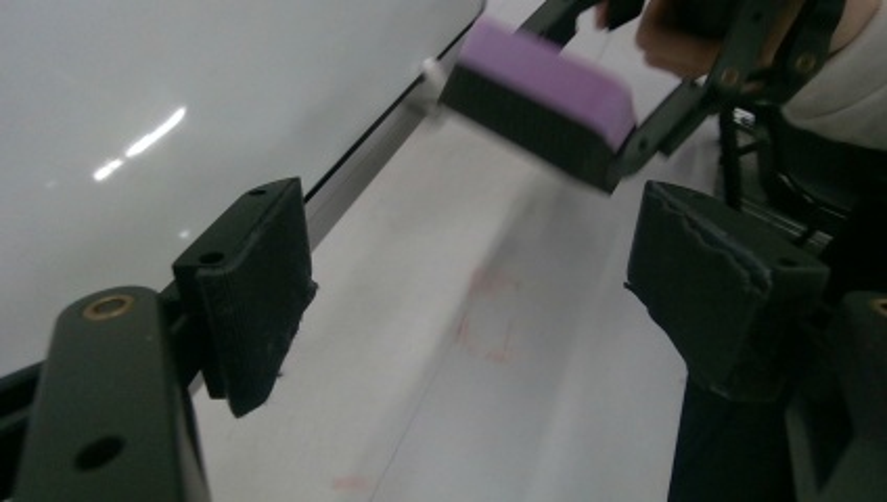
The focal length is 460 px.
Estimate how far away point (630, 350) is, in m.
0.225
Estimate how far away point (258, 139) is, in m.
0.188
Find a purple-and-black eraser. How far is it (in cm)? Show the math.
Position in the image: (542, 99)
Endpoints: (459, 55), (622, 141)
Size in pixels = sqrt((622 - 459)^2 + (141 - 55)^2) = 184 px
Physical size ≈ 6.0 cm
Depth = focal length * physical size / size in pixels = 460 * 6.0 / 184 = 15.0 cm
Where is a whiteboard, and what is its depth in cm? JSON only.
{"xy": [180, 101], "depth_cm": 16.4}
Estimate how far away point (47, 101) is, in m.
0.134
